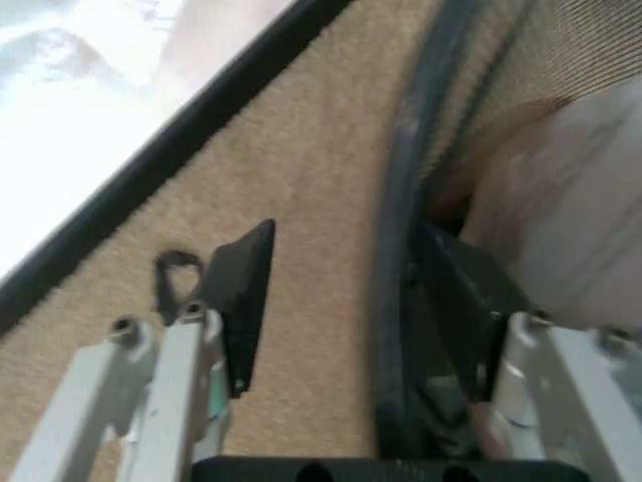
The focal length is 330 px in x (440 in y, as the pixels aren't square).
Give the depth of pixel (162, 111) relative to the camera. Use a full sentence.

In camera coordinates, pixel (162, 111) has a depth of 0.301 metres.

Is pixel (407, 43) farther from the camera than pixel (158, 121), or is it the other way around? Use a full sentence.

Of pixel (407, 43) and pixel (158, 121), the one farther from the camera is pixel (407, 43).

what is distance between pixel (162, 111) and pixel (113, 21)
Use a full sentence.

Measured in 3D, the distance from pixel (162, 111) to pixel (113, 21) is 0.152 metres.

